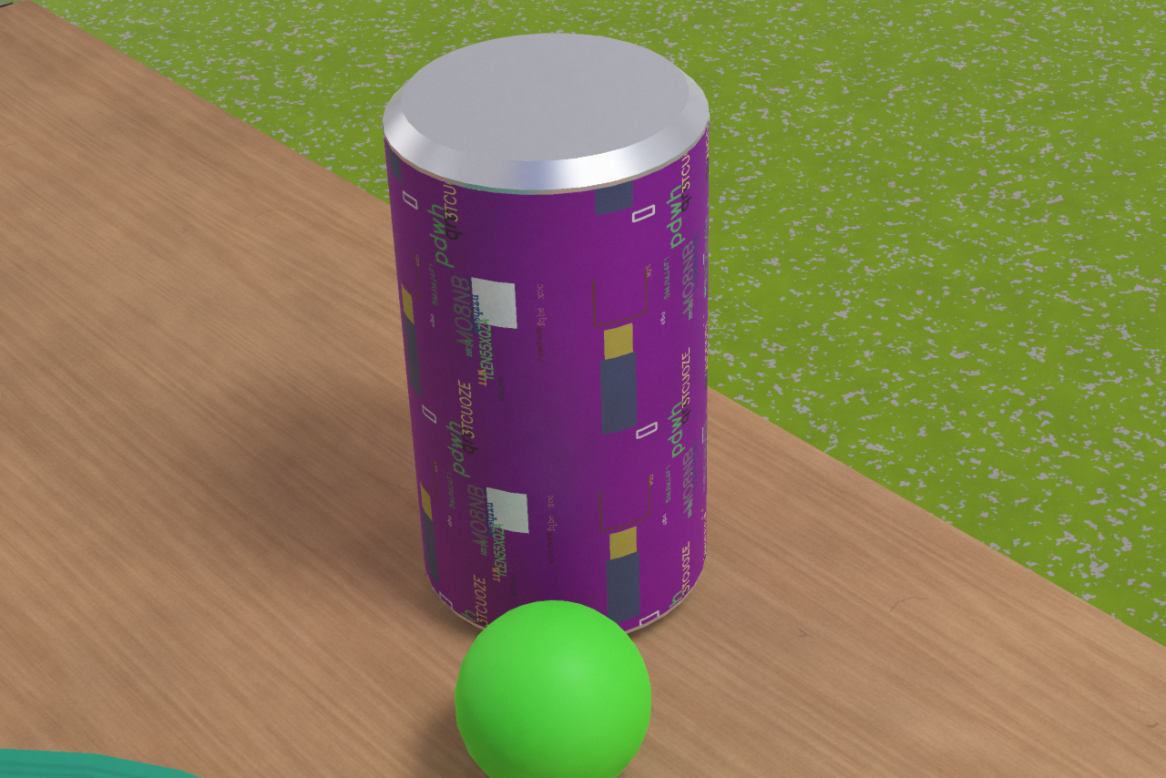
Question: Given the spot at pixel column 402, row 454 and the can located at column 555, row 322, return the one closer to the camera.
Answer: The can located at column 555, row 322.

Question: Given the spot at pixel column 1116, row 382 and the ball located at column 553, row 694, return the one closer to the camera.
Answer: The ball located at column 553, row 694.

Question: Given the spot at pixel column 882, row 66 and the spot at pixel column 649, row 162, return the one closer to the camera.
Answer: The spot at pixel column 649, row 162.

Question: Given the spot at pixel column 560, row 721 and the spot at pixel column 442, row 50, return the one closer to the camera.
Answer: The spot at pixel column 560, row 721.

